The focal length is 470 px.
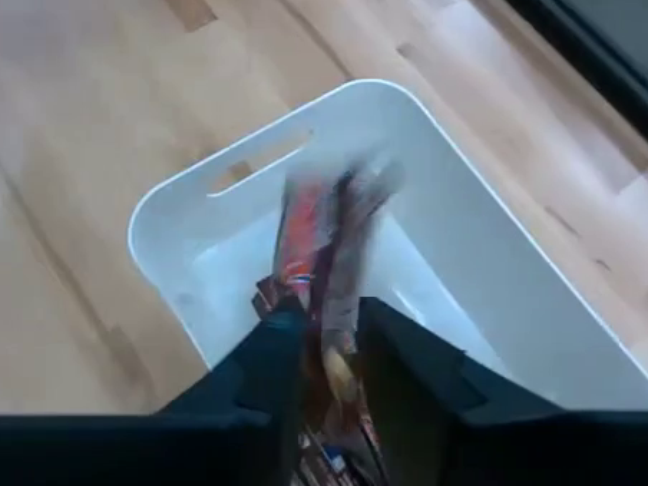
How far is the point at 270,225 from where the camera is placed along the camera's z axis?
0.26 m

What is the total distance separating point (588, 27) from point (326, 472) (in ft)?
1.06

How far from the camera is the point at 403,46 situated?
1.049 feet

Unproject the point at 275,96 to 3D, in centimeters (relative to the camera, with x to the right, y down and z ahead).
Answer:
(-3.1, -9.3, 29.5)

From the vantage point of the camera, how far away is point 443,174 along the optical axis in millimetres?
216

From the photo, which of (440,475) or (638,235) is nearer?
(440,475)

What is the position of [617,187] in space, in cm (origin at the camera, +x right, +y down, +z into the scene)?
(18.5, -3.5, 30.4)

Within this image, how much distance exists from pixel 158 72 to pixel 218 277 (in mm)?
141

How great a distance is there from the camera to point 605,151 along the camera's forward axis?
1.024 ft

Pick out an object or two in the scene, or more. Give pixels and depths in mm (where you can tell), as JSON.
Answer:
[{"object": "brown bar", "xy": [334, 253]}, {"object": "white tray", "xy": [191, 224], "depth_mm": 216}]

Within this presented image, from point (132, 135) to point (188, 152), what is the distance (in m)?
0.04

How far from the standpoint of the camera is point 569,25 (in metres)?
0.32

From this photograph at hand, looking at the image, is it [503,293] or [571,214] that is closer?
[503,293]

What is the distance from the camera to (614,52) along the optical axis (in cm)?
31.7

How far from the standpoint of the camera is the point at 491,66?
324 millimetres

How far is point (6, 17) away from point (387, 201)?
0.27 meters

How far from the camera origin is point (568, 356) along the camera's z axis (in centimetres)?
21.0

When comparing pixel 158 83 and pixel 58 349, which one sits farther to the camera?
pixel 158 83
